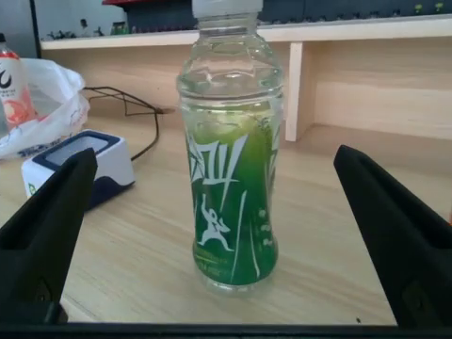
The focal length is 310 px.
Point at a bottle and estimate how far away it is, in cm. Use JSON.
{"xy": [231, 75], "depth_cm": 16.4}
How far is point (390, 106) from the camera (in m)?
0.490
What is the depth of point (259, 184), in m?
0.198
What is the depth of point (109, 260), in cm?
30.2
